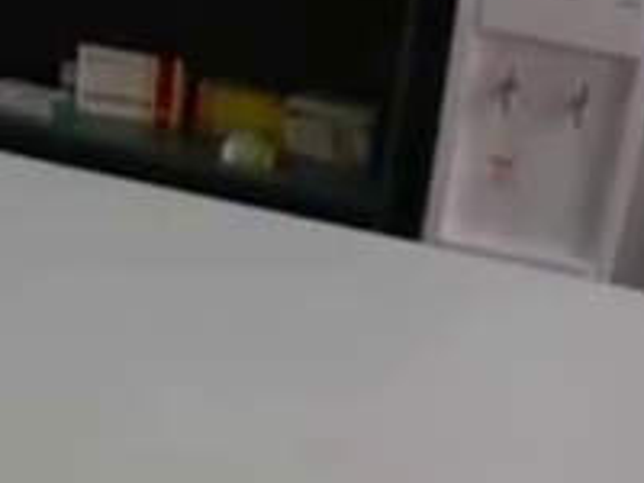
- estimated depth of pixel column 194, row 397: 0.46 m
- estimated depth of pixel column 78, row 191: 0.67 m
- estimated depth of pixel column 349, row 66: 1.95 m
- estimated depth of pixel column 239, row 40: 1.99 m
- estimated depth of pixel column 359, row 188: 1.80 m
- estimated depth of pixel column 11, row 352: 0.48 m
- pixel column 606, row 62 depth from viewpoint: 1.49 m
